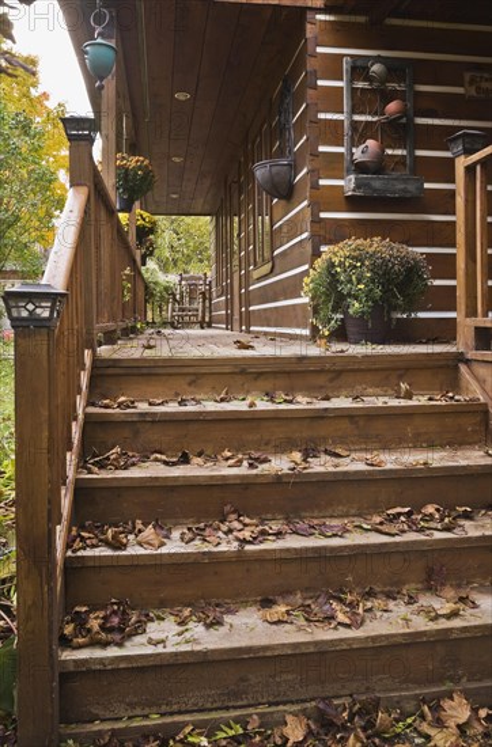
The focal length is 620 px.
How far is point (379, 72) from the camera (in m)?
4.89
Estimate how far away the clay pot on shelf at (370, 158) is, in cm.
483.4
